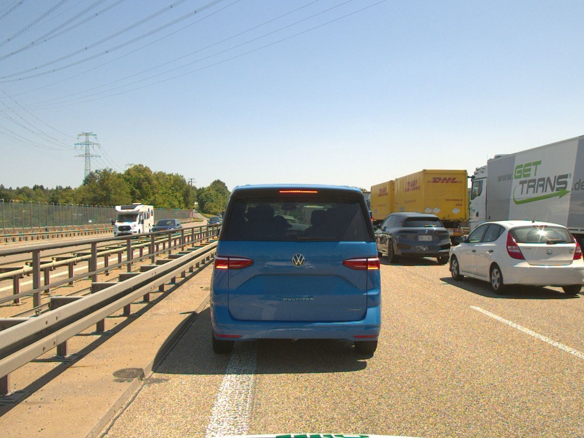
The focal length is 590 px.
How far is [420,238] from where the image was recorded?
19.6m

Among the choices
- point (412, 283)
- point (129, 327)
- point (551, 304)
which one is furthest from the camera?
point (412, 283)

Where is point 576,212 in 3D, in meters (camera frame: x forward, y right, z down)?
(16.02, 7.74, -0.15)

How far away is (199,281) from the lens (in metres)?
13.2

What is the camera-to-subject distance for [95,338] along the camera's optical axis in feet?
23.2

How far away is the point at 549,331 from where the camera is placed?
322 inches

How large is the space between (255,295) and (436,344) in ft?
8.62

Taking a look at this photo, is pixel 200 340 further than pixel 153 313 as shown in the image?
No

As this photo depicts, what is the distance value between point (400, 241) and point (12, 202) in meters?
45.1

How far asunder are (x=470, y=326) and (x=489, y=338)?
86 cm

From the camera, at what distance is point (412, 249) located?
767 inches

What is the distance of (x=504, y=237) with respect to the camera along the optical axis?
12.3 m

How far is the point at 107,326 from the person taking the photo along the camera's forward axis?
7.48 meters

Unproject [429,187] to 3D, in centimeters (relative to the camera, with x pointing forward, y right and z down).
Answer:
(3292, 769, -171)

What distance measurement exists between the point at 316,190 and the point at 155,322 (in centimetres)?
342

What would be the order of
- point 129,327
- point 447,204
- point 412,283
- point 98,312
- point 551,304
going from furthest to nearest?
point 447,204 → point 412,283 → point 551,304 → point 129,327 → point 98,312

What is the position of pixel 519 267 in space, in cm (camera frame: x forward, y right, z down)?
(1187, 458, 93)

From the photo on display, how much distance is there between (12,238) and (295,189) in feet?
165

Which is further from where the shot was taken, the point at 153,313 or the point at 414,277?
the point at 414,277

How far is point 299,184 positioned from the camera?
6612 mm

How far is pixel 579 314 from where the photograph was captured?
9643 millimetres

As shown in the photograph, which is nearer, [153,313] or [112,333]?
[112,333]

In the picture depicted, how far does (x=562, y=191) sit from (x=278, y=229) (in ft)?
43.3
